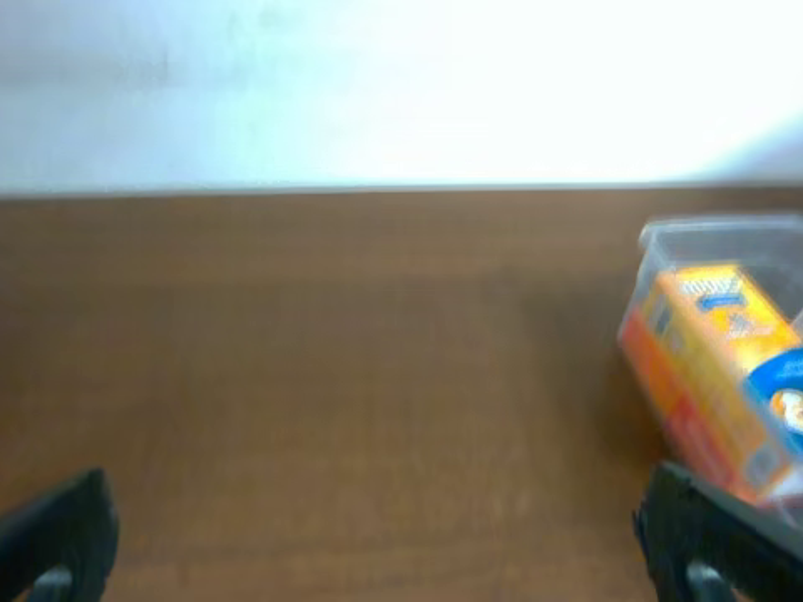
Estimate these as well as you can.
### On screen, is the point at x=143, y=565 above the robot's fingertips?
No.

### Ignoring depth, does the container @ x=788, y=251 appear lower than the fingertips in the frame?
No.

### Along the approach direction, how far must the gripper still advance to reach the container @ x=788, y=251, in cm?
~29.7 centimetres.

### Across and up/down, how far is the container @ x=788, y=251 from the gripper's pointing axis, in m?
Right: 0.296 metres and down: 0.067 metres.

